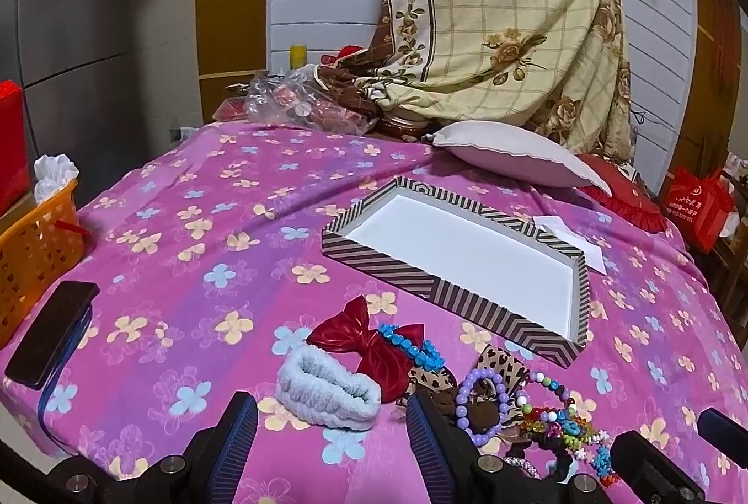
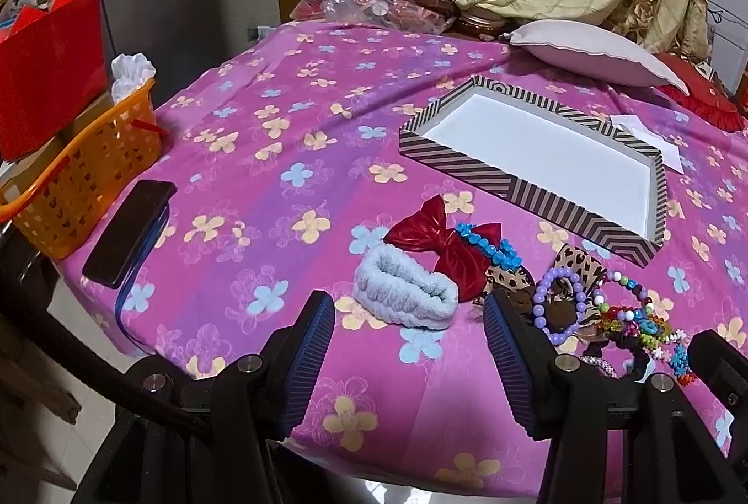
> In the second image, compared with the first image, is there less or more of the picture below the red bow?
more
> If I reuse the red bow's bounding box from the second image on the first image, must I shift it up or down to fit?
down
